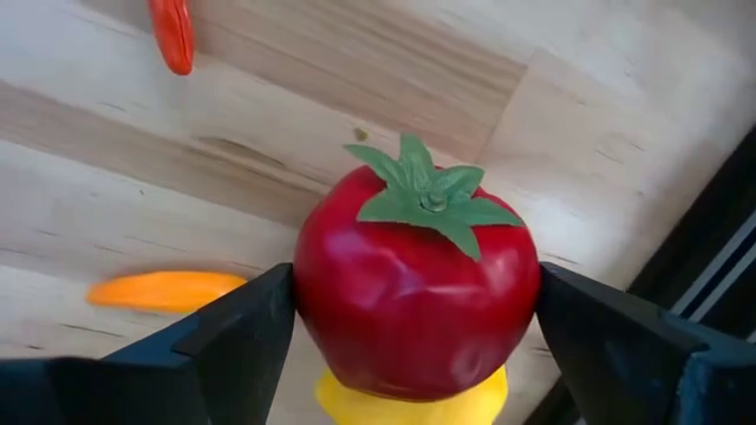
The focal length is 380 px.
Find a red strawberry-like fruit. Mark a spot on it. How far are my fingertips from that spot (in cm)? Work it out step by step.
Where the fingertips would meet: pixel (421, 278), depth ≈ 10.9 cm
Red strawberry-like fruit: pixel (416, 296), depth ≈ 8.5 cm
Forward = object depth - fingertip depth = 8.5 - 10.9 = -2.4 cm
Right of the fingertips ≈ -0.4 cm
Down from the fingertips ≈ 0.0 cm
Straight-line distance = √(forward² + right² + down²) = √((-2.4)² + (-0.4)² + 0.0²) = 2.4 cm
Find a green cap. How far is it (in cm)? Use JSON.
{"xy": [425, 195], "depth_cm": 9.5}
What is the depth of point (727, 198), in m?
0.159
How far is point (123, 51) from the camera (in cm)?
10.6
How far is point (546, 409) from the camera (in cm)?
20.2
